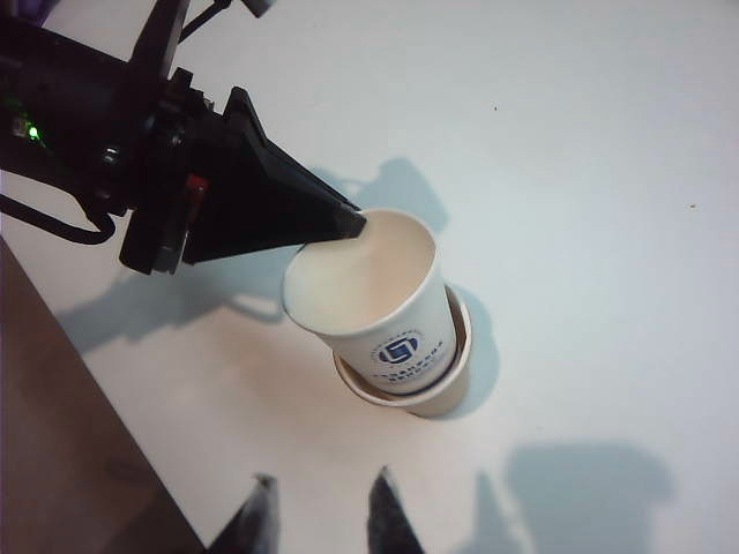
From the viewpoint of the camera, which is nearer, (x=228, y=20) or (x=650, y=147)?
(x=650, y=147)

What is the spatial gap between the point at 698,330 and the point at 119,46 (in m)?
0.60

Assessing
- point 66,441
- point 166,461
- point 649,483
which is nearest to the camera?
point 649,483

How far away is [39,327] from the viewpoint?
4.406 ft

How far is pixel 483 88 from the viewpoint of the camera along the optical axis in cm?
44.9

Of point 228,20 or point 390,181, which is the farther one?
point 228,20

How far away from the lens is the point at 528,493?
0.32m

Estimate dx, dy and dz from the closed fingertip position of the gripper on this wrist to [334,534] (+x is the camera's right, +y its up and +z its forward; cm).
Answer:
(-1.8, -12.7, 23.8)

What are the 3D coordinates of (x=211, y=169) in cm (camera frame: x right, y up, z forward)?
(-6.3, 4.1, 20.3)

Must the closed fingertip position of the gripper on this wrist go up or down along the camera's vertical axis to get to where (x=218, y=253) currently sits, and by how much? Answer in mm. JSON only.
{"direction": "up", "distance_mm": 47}

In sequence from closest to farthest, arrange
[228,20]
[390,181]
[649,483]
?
[649,483], [390,181], [228,20]

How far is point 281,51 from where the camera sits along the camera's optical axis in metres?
0.51

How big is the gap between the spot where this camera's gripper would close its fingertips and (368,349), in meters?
0.14

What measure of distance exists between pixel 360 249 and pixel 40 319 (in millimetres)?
1387

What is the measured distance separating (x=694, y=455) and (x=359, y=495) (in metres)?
0.20

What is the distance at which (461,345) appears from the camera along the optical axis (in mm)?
288

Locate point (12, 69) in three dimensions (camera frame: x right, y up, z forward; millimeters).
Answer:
(-124, 70, 179)

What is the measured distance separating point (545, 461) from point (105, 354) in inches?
13.22

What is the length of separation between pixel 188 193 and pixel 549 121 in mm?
319

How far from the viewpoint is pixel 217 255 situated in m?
0.23

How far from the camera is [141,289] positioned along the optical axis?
0.43m

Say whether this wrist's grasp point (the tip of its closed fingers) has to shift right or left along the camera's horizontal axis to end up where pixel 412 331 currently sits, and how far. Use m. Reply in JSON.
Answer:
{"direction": "right", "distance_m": 0.025}

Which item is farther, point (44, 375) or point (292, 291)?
point (44, 375)

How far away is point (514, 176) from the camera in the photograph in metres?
0.41

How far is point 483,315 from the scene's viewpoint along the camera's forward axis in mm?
370

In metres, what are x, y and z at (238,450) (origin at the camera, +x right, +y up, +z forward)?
(-0.096, -0.122, 0.367)

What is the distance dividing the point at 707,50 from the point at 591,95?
9.8 cm
